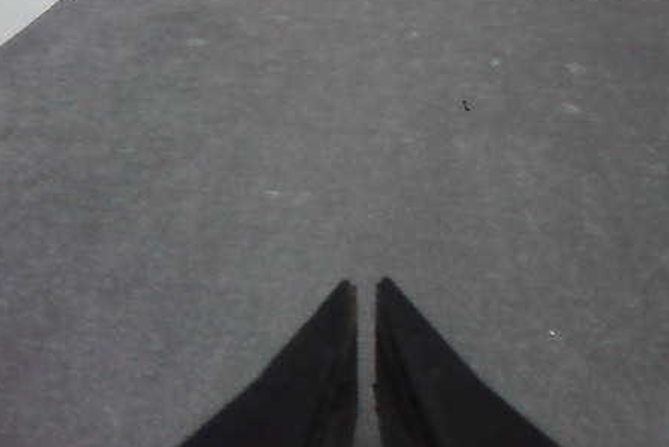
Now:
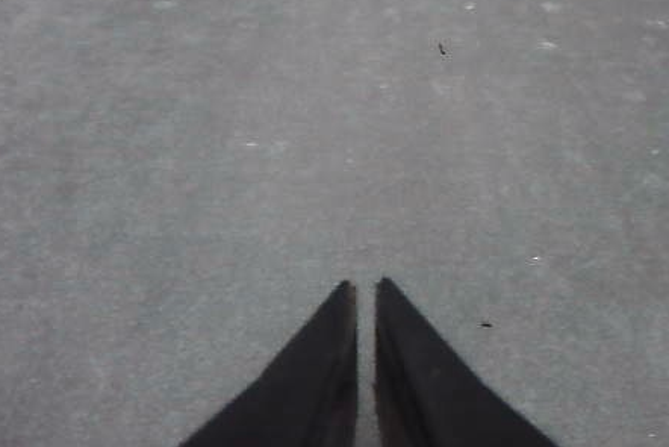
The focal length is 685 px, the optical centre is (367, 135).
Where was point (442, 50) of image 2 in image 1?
[466, 107]
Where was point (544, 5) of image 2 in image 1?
[568, 66]
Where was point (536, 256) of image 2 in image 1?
[552, 331]
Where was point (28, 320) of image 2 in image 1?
[47, 362]
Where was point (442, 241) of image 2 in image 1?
[459, 308]
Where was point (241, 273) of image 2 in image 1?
[258, 328]
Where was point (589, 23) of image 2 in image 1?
[613, 88]
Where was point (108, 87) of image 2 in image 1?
[138, 124]
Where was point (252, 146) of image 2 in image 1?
[275, 194]
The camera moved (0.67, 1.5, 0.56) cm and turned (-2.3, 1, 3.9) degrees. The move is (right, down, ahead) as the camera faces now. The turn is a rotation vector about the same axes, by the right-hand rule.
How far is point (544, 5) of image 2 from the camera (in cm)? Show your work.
In image 1: (568, 66)
Lens distortion: small
Corrected for the turn = (568, 66) rotated by (2.3, -1, -3.9) degrees = (550, 25)
Parallax in y = 25 - 5 = 20 px
Pixels from centre = 25 - 135 = -110 px
Depth = (focal length × move down - pixels from centre × move ahead) / parallax = (685 × 1.5 - (-110) × 0.56) / 20 = (1027.5 - (-61.6)) / 20 = 1089.1 / 20 = 54.5 cm
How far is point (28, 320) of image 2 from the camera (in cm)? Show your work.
In image 1: (47, 362)
Lens distortion: small
Corrected for the turn = (47, 362) rotated by (2.3, -1, -3.9) degrees = (52, 355)
Parallax in y = 355 - 320 = 35 px
Pixels from centre = 355 - 135 = 220 px
Depth = (focal length × move down - pixels from centre × move ahead) / parallax = (685 × 1.5 - 220 × 0.56) / 35 = (1027.5 - 123.2) / 35 = 904.3 / 35 = 25.8 cm
